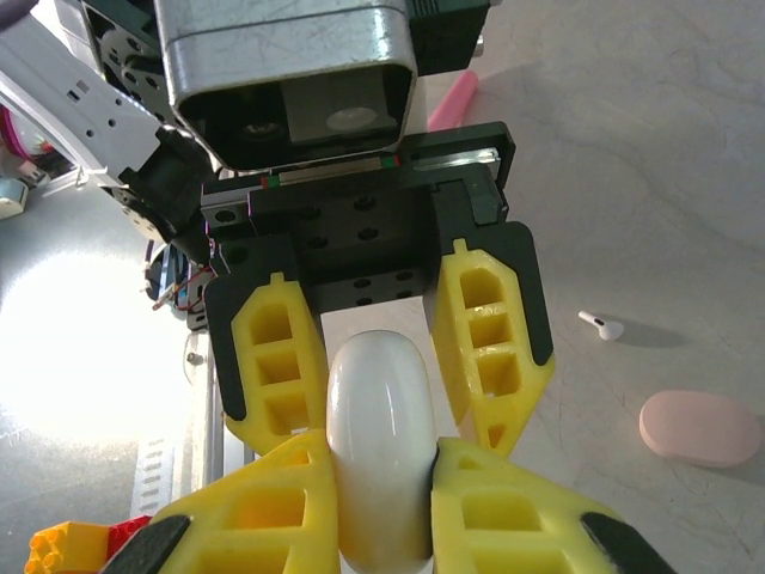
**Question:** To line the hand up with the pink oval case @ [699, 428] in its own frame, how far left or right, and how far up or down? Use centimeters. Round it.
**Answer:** right: 19 centimeters / down: 12 centimeters

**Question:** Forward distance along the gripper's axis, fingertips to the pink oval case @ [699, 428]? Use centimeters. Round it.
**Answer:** 14 centimeters

